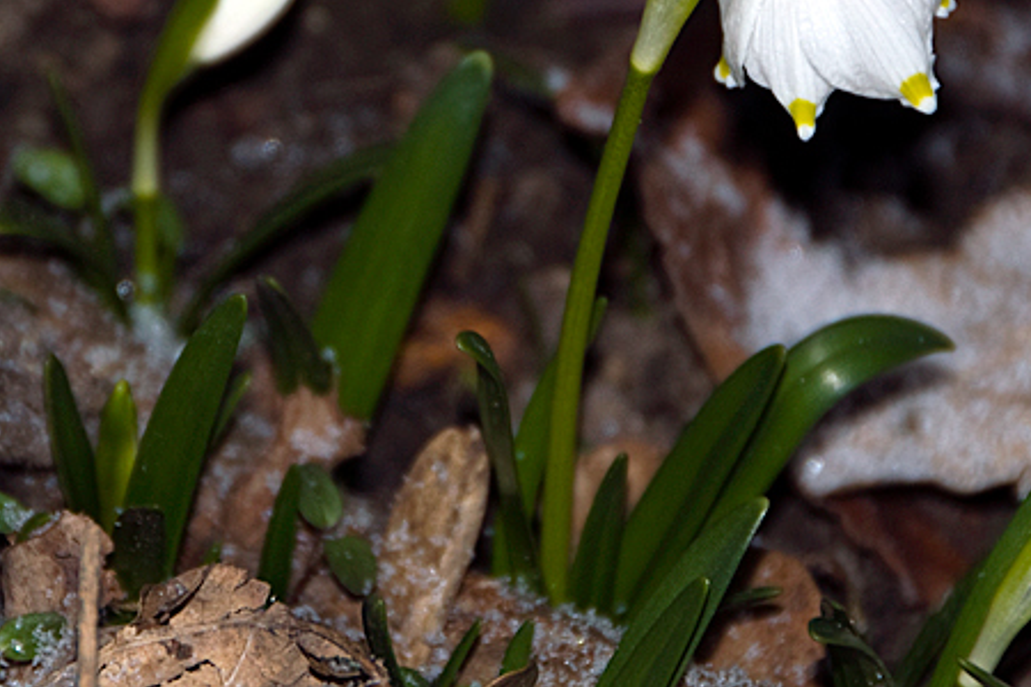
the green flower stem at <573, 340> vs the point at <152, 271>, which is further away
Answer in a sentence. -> Of the pair the green flower stem at <573, 340> and the point at <152, 271>, the one farther out is the point at <152, 271>.
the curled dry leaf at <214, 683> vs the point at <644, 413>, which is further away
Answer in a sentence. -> Of the pair the curled dry leaf at <214, 683> and the point at <644, 413>, the one farther out is the point at <644, 413>.
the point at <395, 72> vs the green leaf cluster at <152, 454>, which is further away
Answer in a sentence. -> Of the pair the point at <395, 72> and the green leaf cluster at <152, 454>, the one farther out is the point at <395, 72>.
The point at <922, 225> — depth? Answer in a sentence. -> The point at <922, 225> sits 30.9cm from the camera.
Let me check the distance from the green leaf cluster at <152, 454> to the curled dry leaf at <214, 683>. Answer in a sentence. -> Measured in 3D, the distance from the green leaf cluster at <152, 454> to the curled dry leaf at <214, 683> is 3.4cm.
